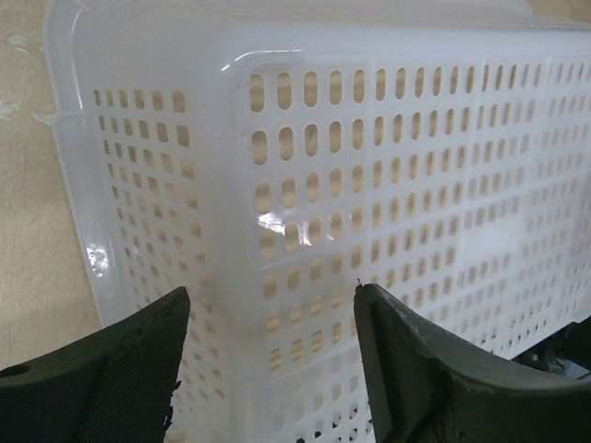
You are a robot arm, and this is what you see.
Compare the depth of point x=467, y=42 and point x=540, y=293. Which is farther?
point x=540, y=293

What depth does the camera see point x=23, y=79 at? Use millimetres.
167

Range to point x=392, y=181? Use millimetres.
151

Quick check: how far is point x=467, y=42 from point x=392, y=181? Use millimetres.
61

How far away does point x=386, y=168 sit from the point where this was shot? Use millimetres.
147

